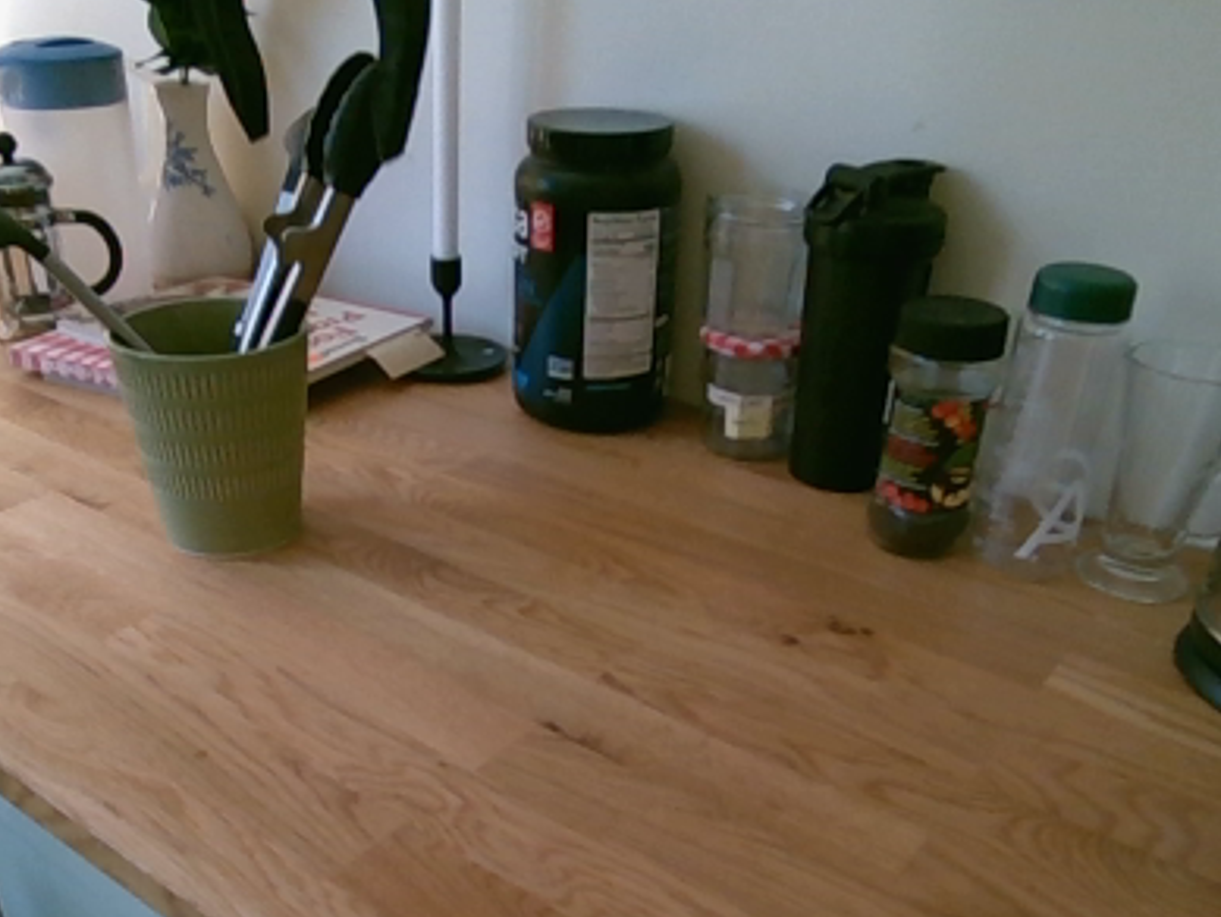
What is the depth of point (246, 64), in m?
0.609
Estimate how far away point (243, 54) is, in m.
0.605
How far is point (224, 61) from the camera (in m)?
0.606
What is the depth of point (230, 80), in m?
0.610
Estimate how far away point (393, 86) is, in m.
0.567
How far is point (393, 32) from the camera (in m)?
0.550
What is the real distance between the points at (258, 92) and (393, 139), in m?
0.088
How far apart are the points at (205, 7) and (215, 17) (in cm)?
0.6
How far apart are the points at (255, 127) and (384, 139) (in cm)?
8.5
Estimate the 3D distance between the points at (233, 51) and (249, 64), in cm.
1.2
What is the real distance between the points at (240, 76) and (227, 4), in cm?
3.2
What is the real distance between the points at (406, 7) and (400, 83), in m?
0.032
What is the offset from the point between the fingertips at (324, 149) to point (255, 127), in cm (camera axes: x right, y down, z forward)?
-3.6, -1.5, 1.0
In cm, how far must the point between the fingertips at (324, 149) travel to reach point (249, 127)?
4.1
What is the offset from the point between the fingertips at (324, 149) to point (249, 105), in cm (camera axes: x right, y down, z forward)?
-3.8, -2.2, 0.2
